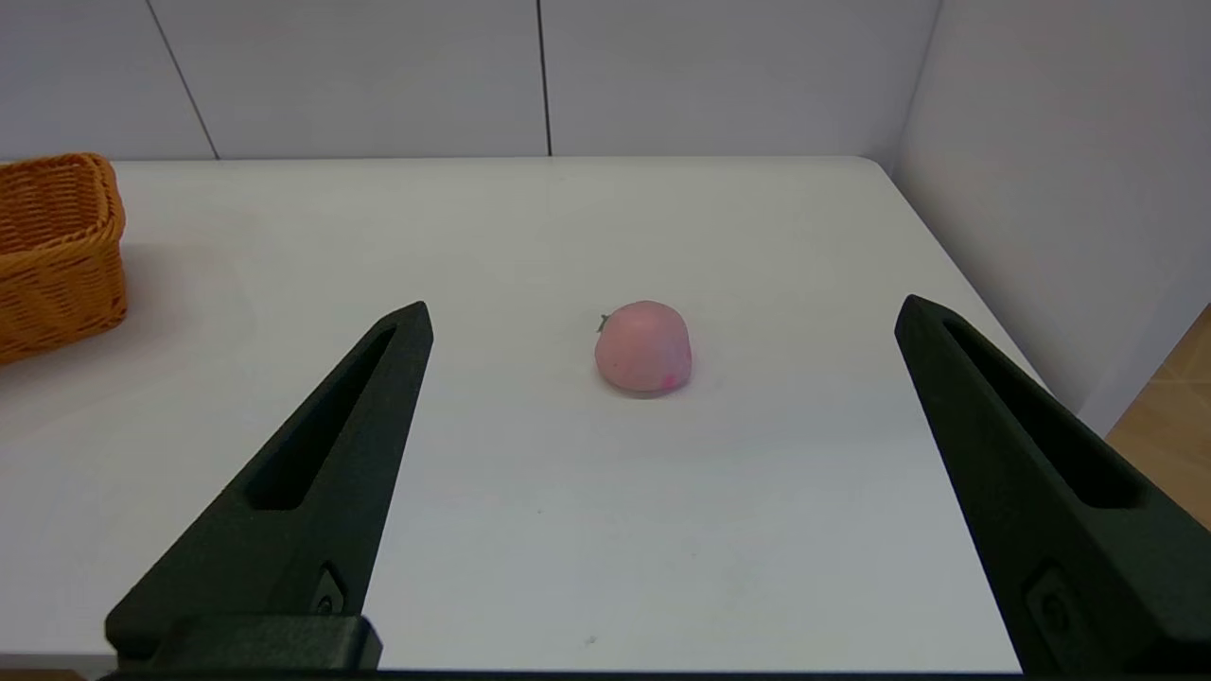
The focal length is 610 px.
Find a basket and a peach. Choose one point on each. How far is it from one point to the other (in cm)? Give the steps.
Basket: pixel (57, 247), depth ~ 42.0 cm
Peach: pixel (643, 347), depth ~ 38.2 cm
Gap across the image ~ 41.0 cm
Depth gap = 42.0 - 38.2 = 3.8 cm
Total distance = sqrt(gap across the image**2 + depth gap**2) = sqrt(41.0**2 + 3.8**2) = 41.2 cm
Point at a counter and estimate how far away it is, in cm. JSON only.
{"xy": [568, 530], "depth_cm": 32.8}
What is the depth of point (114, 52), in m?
0.66
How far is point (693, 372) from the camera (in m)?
0.43
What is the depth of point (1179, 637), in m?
0.06
